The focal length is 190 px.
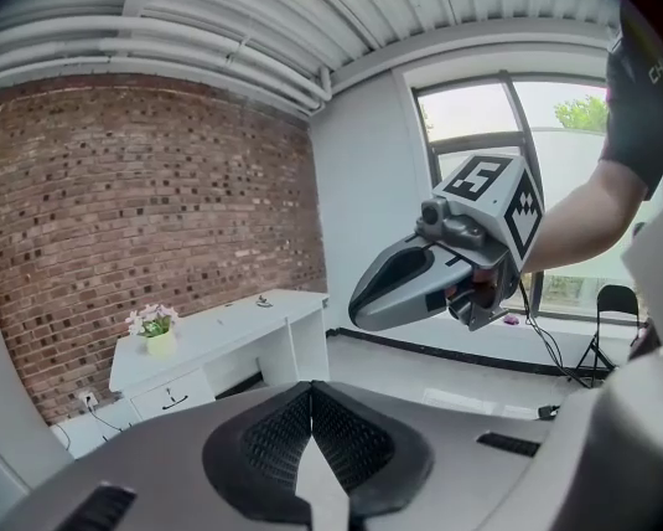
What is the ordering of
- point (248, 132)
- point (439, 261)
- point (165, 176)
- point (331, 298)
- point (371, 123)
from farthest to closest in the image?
point (331, 298) → point (371, 123) → point (248, 132) → point (165, 176) → point (439, 261)

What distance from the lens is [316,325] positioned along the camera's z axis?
132.1 cm

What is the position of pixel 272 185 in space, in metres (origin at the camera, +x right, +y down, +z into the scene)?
(-0.530, -0.745, 1.619)

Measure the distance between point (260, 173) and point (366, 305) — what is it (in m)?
1.737

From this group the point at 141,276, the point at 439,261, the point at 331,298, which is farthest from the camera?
the point at 331,298

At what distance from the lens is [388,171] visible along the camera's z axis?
1652 mm

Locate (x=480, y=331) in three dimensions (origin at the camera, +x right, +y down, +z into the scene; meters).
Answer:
(1.324, 0.544, 1.377)

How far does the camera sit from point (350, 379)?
1.411m

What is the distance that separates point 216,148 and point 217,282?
104.5 cm

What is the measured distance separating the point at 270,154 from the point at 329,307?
1768 mm

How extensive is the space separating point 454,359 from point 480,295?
6.129ft

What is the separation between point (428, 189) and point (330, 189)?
1004 millimetres

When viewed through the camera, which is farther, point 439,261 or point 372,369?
point 372,369

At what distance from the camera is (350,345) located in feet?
6.461

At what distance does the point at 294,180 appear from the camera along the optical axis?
184.1cm

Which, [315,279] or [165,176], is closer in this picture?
[165,176]

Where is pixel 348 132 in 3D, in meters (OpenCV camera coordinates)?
(0.203, -1.399, 1.787)

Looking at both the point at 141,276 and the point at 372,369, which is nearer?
the point at 141,276

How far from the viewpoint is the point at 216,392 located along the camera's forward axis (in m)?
1.046

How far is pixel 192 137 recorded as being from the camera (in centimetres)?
103.1

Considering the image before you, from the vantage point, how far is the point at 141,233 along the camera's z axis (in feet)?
2.661

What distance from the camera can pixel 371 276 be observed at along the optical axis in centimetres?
18.8

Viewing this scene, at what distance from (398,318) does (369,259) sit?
5.847 ft
